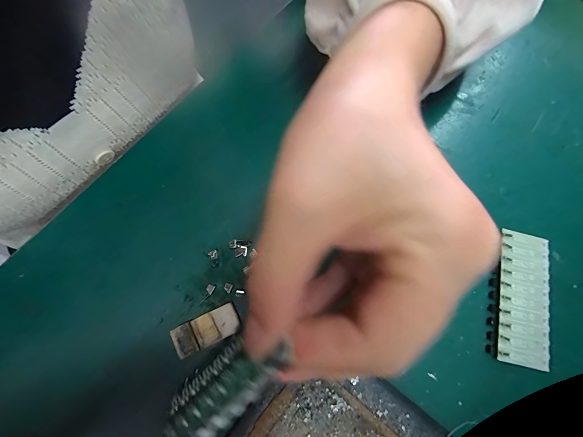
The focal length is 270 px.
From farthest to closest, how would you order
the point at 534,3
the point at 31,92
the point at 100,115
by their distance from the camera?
the point at 100,115 → the point at 31,92 → the point at 534,3

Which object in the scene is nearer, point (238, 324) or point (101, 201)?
point (238, 324)

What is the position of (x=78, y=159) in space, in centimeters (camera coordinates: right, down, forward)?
(-16.0, -4.4, 20.6)

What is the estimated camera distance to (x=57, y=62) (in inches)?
6.60

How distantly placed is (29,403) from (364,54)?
0.831 feet

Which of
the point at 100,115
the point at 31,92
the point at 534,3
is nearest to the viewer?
the point at 534,3

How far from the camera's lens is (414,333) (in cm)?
7.4

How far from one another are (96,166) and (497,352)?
307 millimetres

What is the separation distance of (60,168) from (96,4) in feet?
0.37

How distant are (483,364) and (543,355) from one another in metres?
0.04

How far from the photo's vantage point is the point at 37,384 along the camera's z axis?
0.16 m

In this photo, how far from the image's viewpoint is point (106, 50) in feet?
0.59

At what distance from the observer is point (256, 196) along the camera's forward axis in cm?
18.8

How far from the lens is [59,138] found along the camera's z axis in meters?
0.19

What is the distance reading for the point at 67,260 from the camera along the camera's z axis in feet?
0.59

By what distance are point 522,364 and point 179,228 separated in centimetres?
22.7

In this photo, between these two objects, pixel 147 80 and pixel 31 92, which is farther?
pixel 147 80

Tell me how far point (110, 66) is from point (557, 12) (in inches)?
13.74

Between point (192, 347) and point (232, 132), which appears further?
point (232, 132)

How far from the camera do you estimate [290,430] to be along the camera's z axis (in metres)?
0.15

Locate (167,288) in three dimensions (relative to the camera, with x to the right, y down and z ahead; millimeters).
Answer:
(-79, 44, 175)

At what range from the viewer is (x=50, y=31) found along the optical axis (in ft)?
0.52

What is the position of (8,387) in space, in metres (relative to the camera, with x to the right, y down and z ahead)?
(-0.162, 0.097, 0.157)
